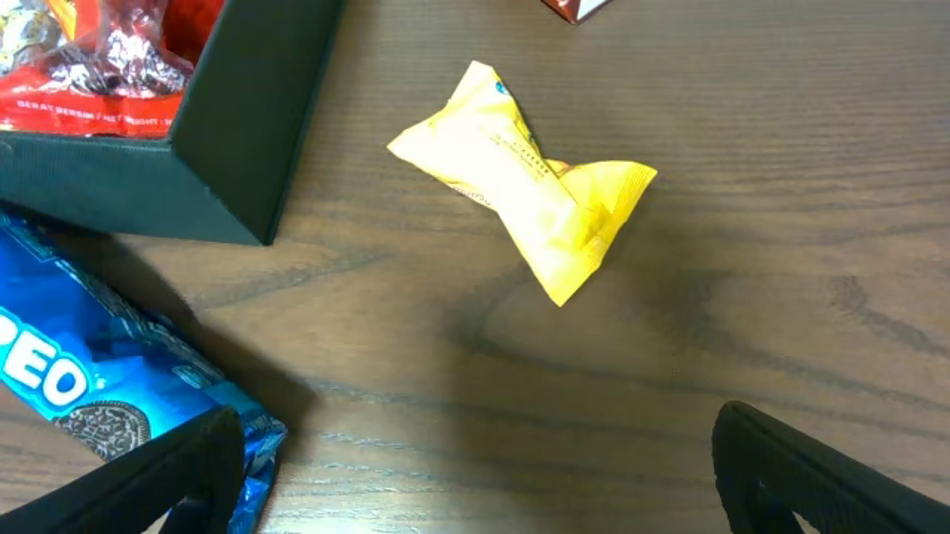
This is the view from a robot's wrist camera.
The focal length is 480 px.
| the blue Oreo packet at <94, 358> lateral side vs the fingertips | left |
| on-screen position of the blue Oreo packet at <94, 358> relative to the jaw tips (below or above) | above |
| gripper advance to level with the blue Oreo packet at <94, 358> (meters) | 0.066 |
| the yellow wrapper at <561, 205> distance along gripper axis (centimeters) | 10.7 |
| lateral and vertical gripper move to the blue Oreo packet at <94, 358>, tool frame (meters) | 0.133 left, 0.028 down |
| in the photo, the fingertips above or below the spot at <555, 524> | above |
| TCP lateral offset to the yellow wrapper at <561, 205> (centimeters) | 3.5 right |
